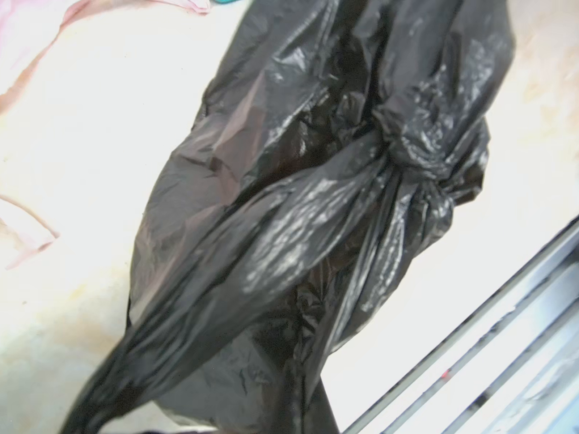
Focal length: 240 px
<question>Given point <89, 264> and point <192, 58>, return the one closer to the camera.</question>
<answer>point <89, 264></answer>
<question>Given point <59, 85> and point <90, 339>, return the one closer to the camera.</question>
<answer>point <90, 339></answer>
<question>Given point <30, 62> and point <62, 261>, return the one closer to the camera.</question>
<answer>point <62, 261></answer>
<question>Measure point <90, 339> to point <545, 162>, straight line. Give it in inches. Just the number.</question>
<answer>17.4</answer>
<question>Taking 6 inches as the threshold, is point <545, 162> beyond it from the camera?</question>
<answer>yes</answer>
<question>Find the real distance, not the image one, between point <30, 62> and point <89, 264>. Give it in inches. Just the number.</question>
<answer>7.9</answer>
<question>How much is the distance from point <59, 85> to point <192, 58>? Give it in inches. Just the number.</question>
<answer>5.0</answer>
